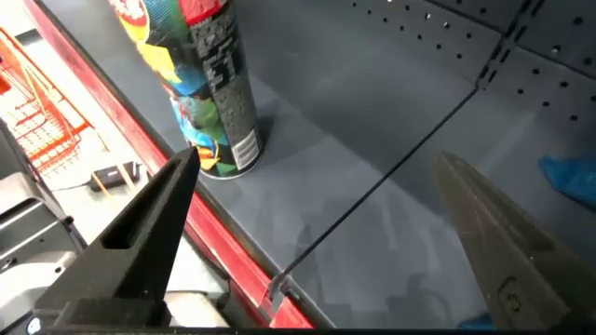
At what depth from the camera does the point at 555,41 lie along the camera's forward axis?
24.5cm

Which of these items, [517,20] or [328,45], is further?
[328,45]

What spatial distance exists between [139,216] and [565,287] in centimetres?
10.7

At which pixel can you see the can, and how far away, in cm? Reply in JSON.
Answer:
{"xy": [209, 84], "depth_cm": 18.4}

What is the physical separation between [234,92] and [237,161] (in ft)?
0.23

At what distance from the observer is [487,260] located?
3.41 inches

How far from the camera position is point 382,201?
0.26 meters

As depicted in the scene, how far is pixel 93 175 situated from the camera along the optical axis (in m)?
1.09

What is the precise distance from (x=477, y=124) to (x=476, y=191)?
0.24m

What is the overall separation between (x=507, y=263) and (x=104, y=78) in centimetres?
42.2

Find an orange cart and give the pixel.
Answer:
(37,121)

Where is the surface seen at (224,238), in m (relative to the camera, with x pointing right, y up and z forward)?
(-0.060, -0.060, 0.257)

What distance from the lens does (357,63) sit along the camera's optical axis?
0.35 meters

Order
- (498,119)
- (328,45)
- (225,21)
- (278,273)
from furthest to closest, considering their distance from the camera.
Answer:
(328,45), (498,119), (278,273), (225,21)

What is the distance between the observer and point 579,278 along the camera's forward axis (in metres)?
0.07

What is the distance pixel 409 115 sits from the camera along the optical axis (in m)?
0.31

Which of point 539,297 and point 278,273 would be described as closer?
point 539,297

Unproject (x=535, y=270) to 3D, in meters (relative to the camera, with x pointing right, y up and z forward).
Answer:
(0.055, -0.024, 0.069)

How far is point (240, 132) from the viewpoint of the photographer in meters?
0.23
